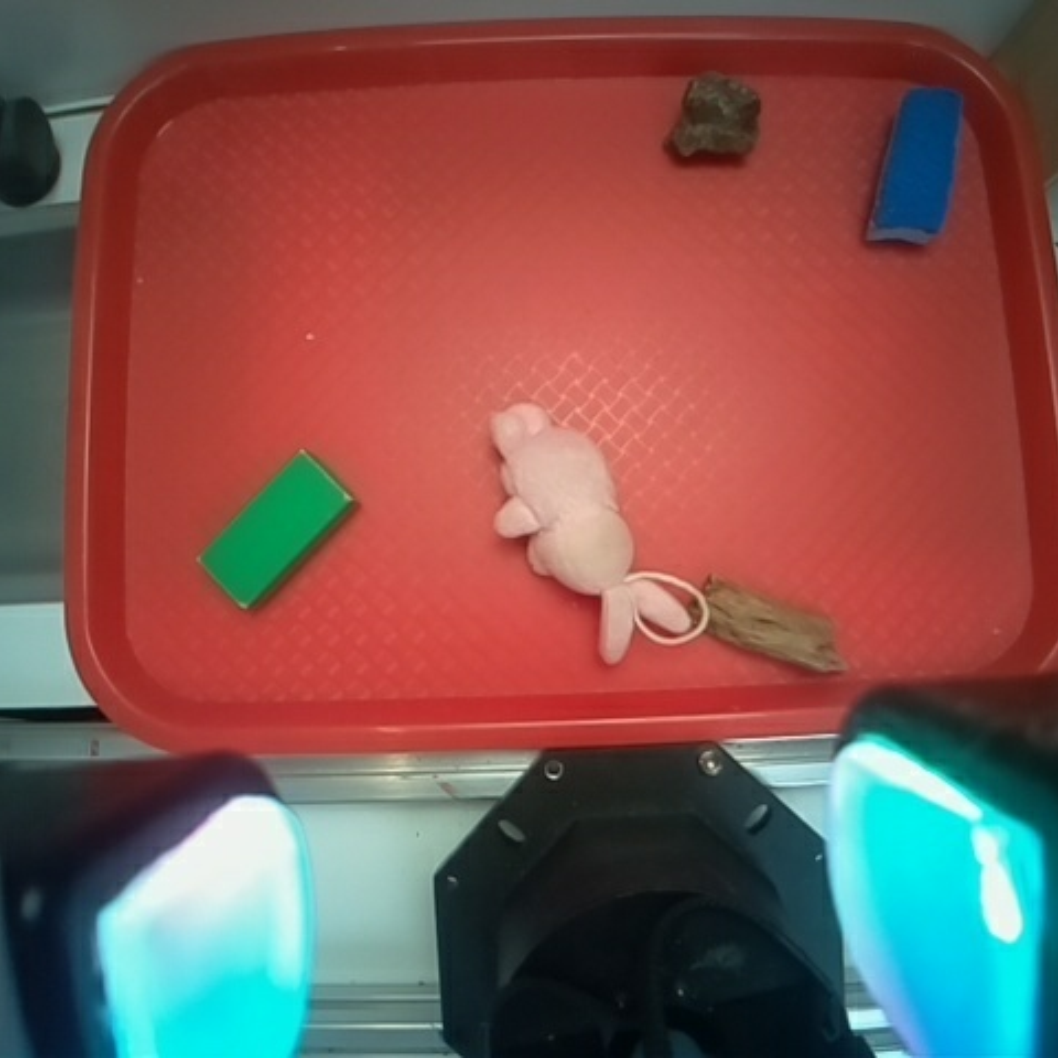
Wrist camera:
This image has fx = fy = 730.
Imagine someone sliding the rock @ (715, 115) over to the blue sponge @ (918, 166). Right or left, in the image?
right

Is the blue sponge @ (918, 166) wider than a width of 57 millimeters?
nope

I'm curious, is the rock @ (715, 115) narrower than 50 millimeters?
yep

